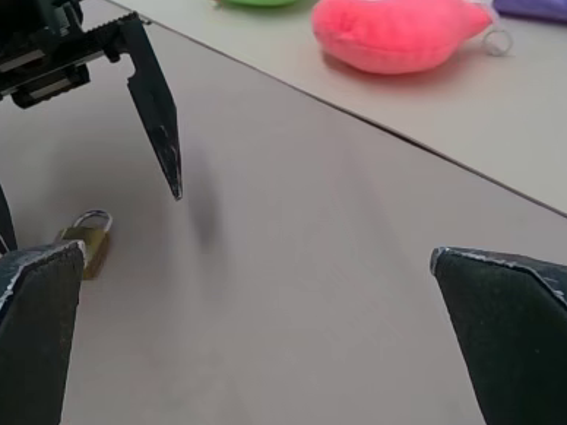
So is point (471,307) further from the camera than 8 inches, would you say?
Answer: nope
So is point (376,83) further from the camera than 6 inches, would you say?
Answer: yep
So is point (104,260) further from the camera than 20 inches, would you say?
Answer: nope
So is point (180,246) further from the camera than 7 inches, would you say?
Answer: yep
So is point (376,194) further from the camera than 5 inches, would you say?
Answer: yep
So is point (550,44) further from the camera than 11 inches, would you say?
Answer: yep
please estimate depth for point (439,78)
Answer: ~14.9 inches
